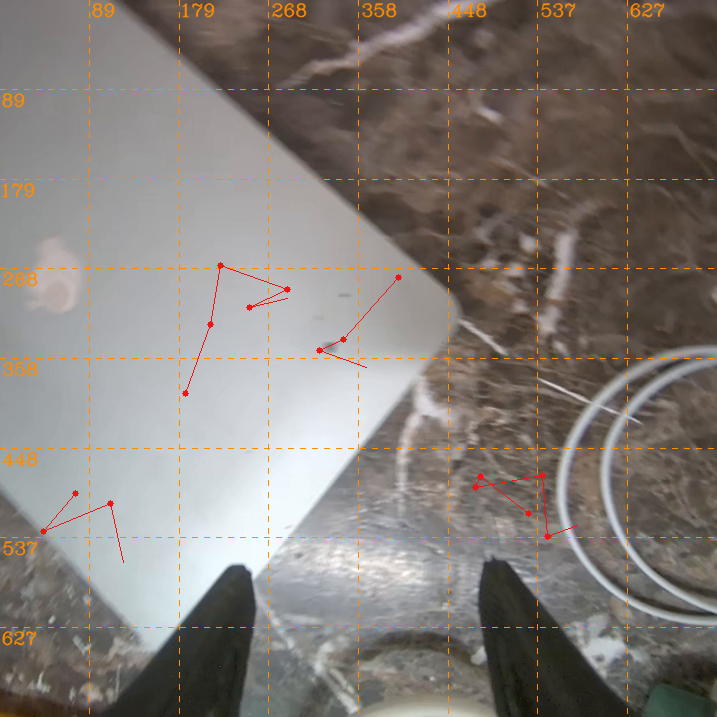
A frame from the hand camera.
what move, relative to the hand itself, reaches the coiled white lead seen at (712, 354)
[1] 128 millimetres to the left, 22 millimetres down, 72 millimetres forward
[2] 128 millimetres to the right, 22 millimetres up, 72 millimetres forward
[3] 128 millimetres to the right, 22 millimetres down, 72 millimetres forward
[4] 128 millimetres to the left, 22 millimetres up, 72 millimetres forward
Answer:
2
